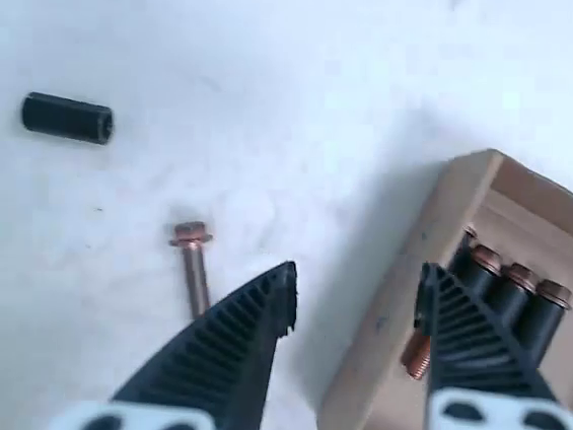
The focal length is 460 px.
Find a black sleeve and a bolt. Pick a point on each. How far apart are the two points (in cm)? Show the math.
Black sleeve: pixel (67, 119), depth ≈ 20.1 cm
Bolt: pixel (191, 268), depth ≈ 21.3 cm
Gap in the image plane ≈ 8.4 cm
Depth gap = 21.3 - 20.1 = 1.2 cm
Total distance = √(gap in the image plane² + depth gap²) = √(8.4² + 1.2²) = 8.5 cm
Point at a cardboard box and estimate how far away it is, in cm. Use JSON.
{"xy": [385, 317], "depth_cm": 20.3}
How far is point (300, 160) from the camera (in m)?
0.227
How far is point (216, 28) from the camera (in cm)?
22.3
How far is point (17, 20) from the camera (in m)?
0.214
